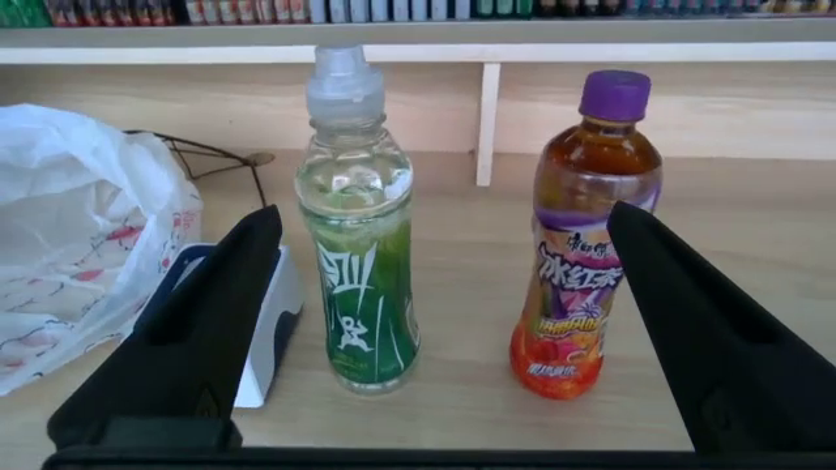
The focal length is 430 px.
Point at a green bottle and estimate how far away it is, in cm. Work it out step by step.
Pixel: (355, 261)
Edge pixels: (305, 221), (411, 217)
Size in the image = √((411 − 305)² + (221 − 217)²) = 106 px
Physical size ≈ 5.8 cm
Distance = focal length × physical size / size in the image = 430 × 5.8 / 106 = 23.5 cm
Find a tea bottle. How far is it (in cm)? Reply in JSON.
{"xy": [588, 248], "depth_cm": 21.9}
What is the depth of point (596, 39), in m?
0.485
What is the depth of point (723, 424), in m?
0.078
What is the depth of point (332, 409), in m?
0.313
